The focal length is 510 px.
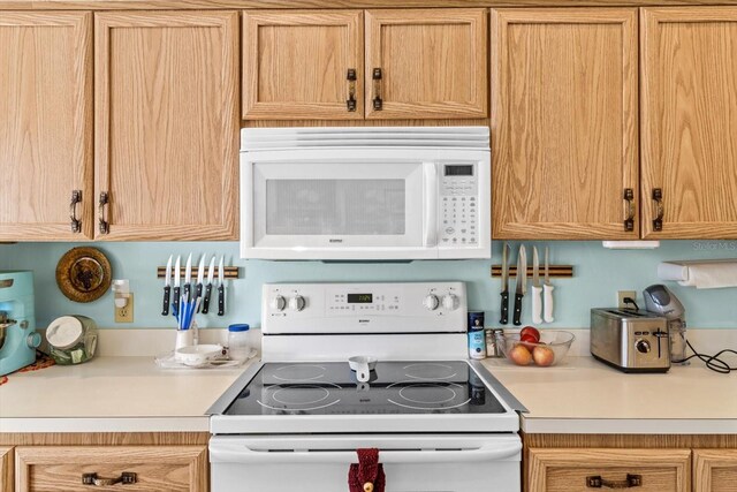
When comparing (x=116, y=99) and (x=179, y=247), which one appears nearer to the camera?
(x=116, y=99)

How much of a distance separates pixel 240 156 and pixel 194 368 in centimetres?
76

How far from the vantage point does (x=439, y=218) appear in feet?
5.33

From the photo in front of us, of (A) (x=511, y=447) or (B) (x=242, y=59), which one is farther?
(B) (x=242, y=59)

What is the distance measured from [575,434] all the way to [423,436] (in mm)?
392

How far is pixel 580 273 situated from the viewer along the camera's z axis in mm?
1985

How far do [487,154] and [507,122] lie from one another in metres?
0.13

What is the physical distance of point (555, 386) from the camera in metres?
1.57

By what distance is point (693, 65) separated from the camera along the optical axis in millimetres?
1633

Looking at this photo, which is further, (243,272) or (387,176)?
(243,272)

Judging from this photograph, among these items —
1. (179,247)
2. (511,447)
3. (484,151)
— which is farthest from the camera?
(179,247)

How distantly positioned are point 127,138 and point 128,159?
68mm

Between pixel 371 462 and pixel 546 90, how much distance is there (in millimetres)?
1247

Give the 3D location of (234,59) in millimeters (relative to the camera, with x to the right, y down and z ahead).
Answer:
(-438, -608, 1660)

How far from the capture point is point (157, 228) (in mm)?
1659

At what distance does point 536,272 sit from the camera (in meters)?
1.97

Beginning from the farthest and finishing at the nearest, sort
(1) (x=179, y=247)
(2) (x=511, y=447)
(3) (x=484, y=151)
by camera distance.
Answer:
(1) (x=179, y=247) → (3) (x=484, y=151) → (2) (x=511, y=447)

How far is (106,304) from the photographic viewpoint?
2.00 m

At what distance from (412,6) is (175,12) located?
77 cm

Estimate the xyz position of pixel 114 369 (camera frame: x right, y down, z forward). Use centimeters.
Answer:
(-90, 44, 180)

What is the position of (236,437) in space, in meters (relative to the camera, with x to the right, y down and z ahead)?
(-0.34, 0.50, 1.32)

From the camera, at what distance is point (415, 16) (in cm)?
165

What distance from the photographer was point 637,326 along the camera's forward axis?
5.59ft
